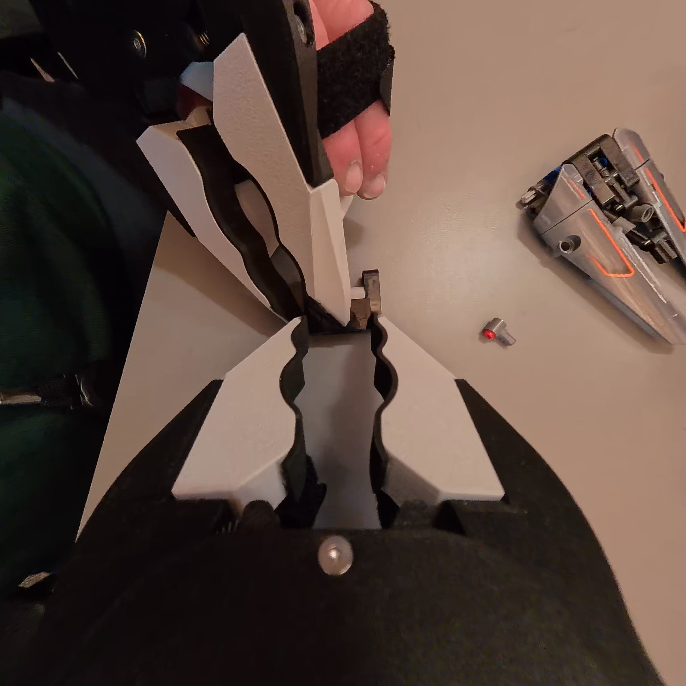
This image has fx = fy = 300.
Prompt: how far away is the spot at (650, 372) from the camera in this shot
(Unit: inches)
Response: ~6.1 in

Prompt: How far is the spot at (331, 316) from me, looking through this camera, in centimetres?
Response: ~14.3 cm

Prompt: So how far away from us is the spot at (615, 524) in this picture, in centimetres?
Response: ~14.5 cm

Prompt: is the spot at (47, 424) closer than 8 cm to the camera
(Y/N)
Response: N

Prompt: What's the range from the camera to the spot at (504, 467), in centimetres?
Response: ~6.8 cm

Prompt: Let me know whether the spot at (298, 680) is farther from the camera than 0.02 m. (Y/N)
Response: Y

